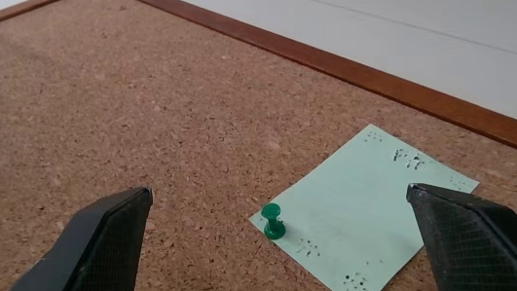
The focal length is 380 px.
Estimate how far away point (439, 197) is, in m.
0.089
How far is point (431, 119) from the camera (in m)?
0.175
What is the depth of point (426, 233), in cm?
9.6
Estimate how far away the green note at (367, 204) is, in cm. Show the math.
Physical size: about 5.0 cm
Edge pixels: (321, 163), (418, 251)
Size in the image = sqrt((418 - 321)^2 + (251 - 163)^2) = 131 px
Distance = focal length * physical size / size in the image = 380 * 5.0 / 131 = 14.5 cm
